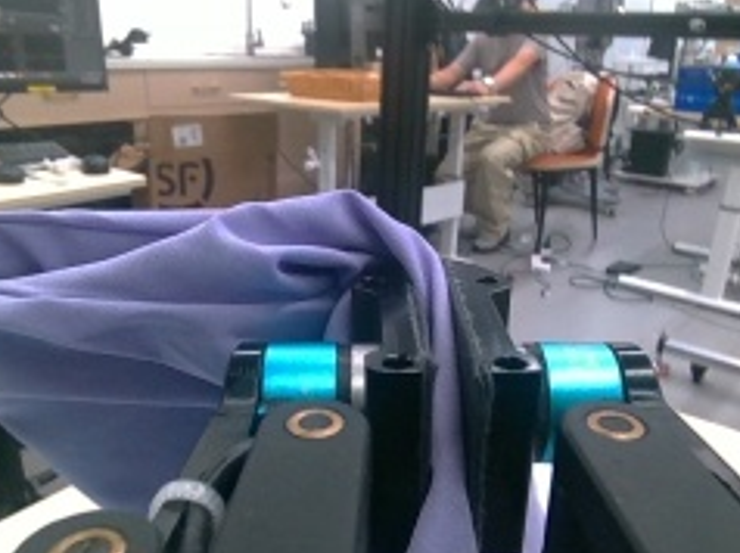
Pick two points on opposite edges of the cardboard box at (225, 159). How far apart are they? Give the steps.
Real span ≈ 49.9 cm
Endpoints: (147, 159), (275, 159)
Apparent span = 275 − 147 = 128 px
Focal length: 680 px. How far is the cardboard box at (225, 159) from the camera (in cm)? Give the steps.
Distance from the camera = focal length × real span / apparent span = 680 × 49.9 / 128 = 265.1 cm
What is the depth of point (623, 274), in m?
2.921
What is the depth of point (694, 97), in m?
2.392
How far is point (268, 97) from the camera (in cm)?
242.7
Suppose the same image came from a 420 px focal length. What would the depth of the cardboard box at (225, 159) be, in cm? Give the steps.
Distance from the camera = focal length × real span / apparent span = 420 × 49.9 / 128 = 163.7 cm
